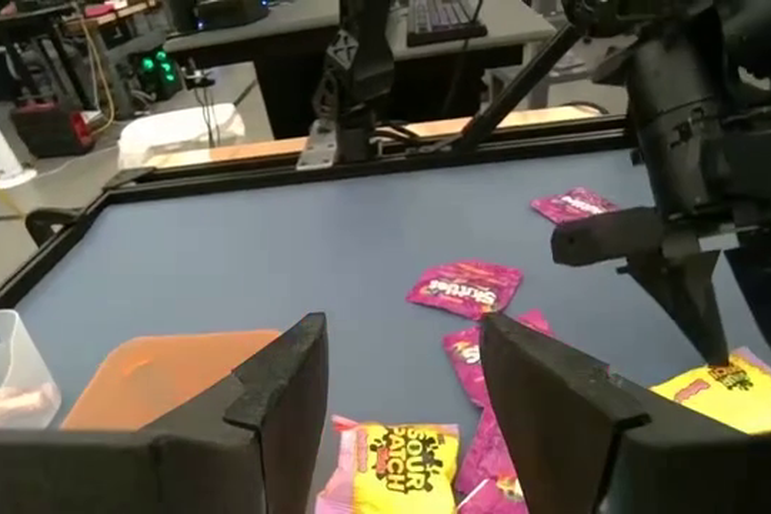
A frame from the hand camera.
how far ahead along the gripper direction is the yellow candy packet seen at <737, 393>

Along where the gripper points, the separation between its tips and the yellow candy packet seen at <737, 393> is 0.135 meters.

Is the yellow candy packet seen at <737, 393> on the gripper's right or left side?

With respect to the fingers, the yellow candy packet seen at <737, 393> is located on the right.

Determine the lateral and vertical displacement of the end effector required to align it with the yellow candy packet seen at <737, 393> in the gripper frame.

In the tool frame, pointing the fingers straight at the yellow candy packet seen at <737, 393> calls for a shift of 0.214 meters right and 0.113 meters down.

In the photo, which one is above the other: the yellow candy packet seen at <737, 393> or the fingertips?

In the photo, the fingertips are above the yellow candy packet seen at <737, 393>.

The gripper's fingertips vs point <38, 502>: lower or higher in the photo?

The gripper's fingertips are higher in the photo.

